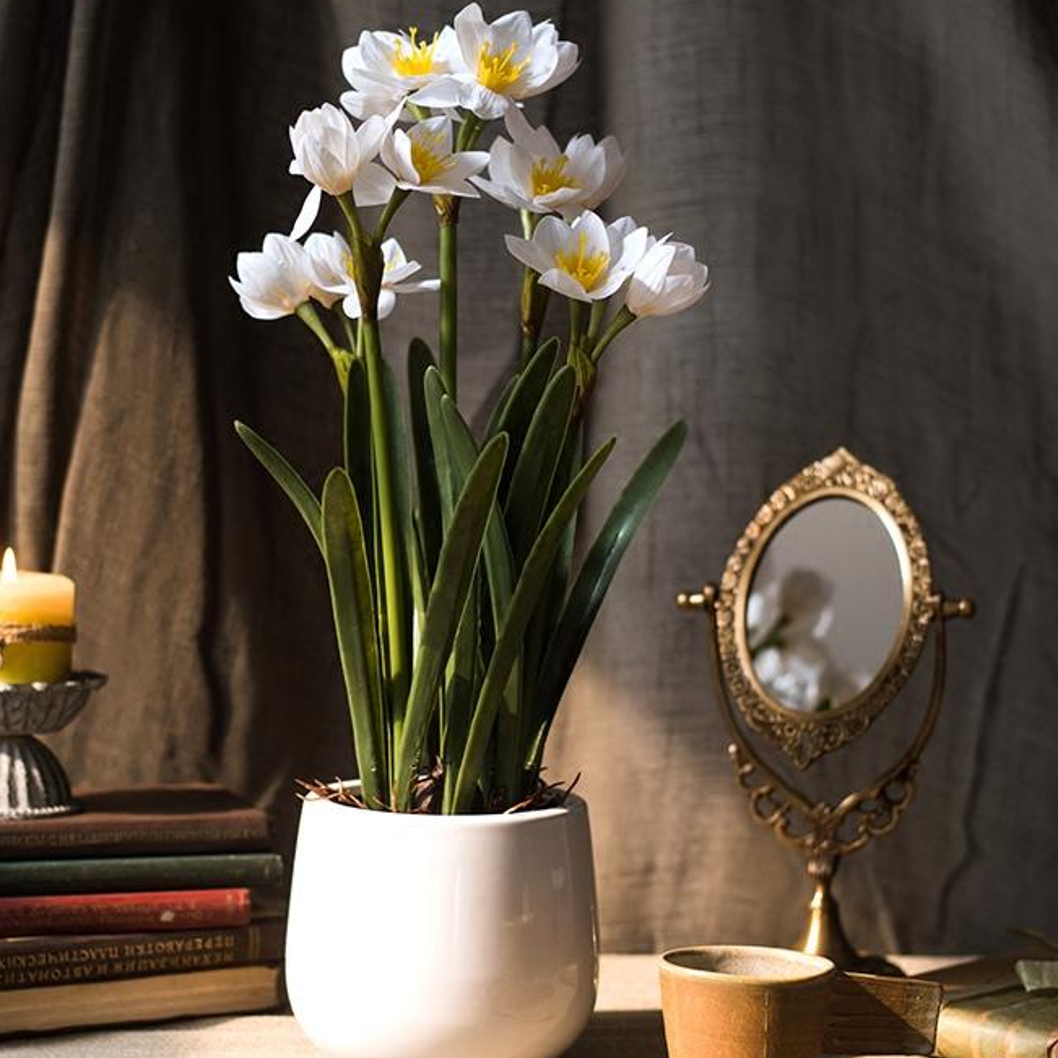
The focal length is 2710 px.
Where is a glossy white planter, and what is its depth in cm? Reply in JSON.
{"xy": [442, 941], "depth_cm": 116.3}
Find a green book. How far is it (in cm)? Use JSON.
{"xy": [34, 875], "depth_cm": 127.4}
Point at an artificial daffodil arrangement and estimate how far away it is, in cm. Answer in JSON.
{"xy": [433, 472], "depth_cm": 122.8}
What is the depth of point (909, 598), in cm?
135.7
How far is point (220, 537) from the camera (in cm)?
148.7
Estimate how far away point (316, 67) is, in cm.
149.0
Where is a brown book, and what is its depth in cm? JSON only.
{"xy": [25, 1005], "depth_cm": 125.5}
